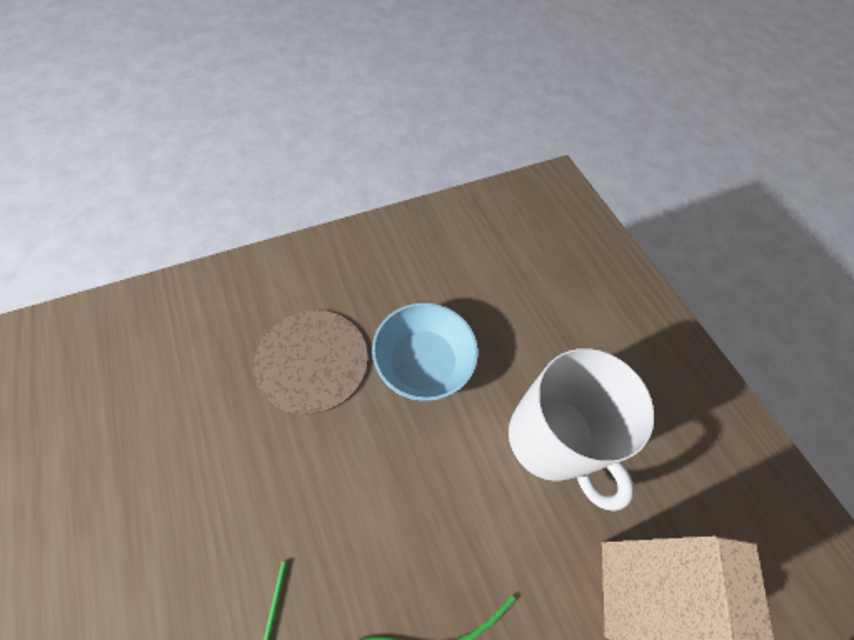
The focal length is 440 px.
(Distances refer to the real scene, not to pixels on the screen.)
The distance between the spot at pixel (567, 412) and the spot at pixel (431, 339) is 14.5 centimeters.
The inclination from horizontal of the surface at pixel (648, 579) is 90 deg.
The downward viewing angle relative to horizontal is 62 deg.
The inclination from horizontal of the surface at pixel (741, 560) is 0 deg.
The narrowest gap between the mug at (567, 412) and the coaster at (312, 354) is 14.0 centimeters.
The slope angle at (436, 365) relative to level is 0 deg.
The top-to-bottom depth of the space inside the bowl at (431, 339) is 2.5 centimeters.
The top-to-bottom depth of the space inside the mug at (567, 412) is 10.0 centimeters.
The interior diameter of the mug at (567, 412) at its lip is 8.0 centimeters.
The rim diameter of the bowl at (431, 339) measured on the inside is 9.0 centimeters.
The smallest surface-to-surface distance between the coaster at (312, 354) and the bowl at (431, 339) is 1.6 centimeters.
